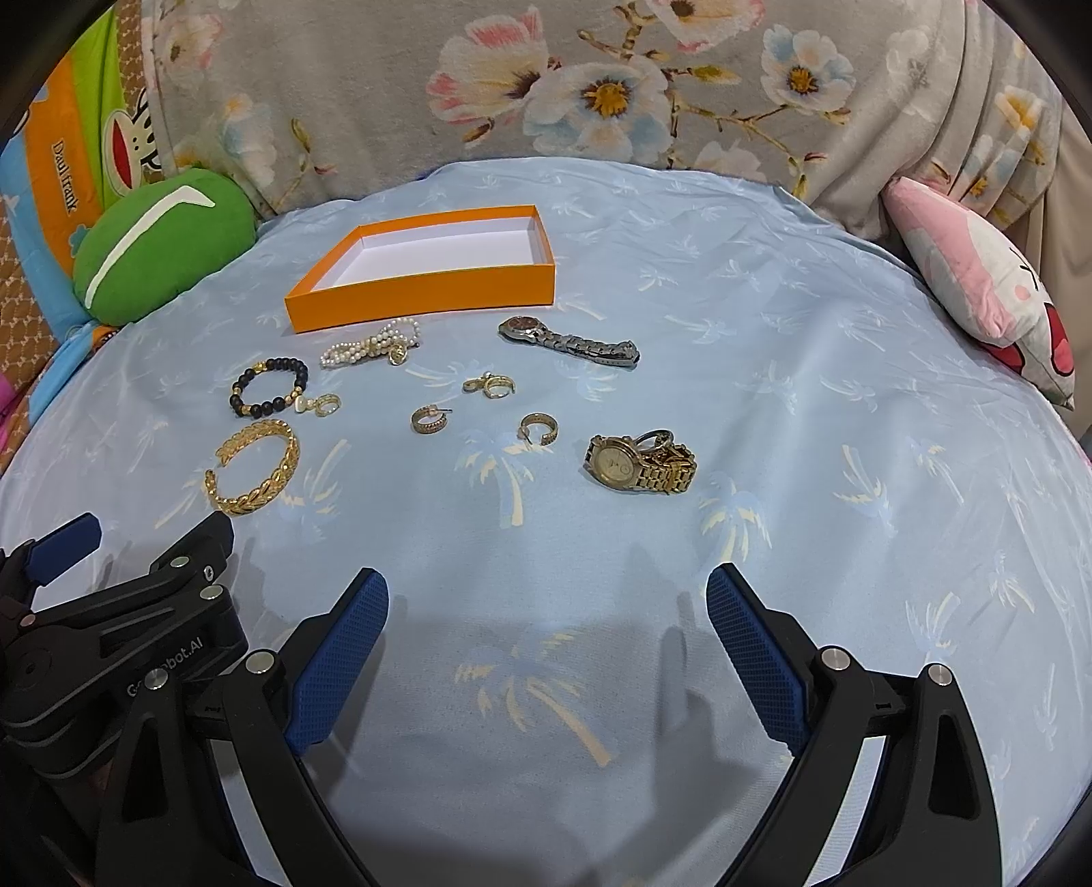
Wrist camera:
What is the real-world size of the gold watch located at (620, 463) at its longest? ~1.9 inches
